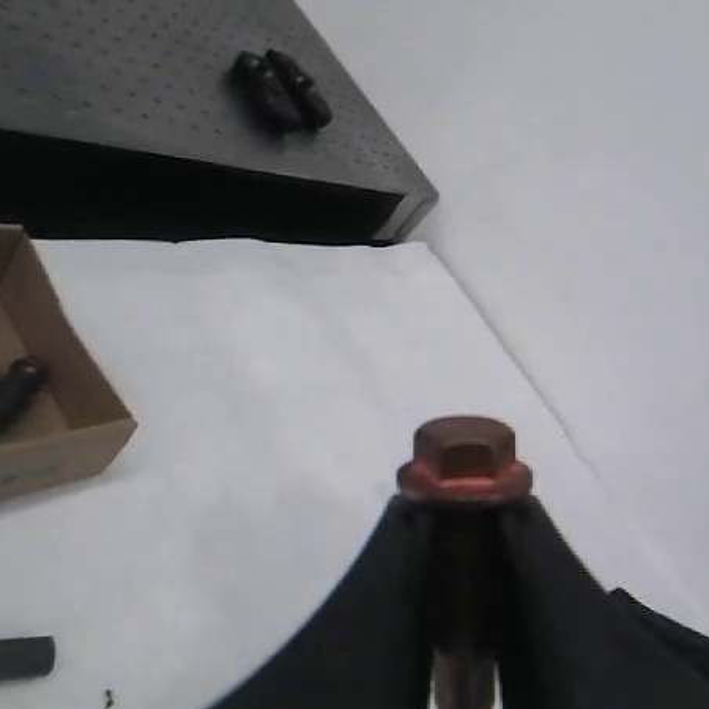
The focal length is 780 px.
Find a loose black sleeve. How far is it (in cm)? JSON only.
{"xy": [7, 657], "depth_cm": 34.3}
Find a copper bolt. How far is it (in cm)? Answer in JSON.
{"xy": [465, 465], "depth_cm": 10.5}
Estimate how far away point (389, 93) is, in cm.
94.7
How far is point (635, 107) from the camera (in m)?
0.779
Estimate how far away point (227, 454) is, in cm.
52.0
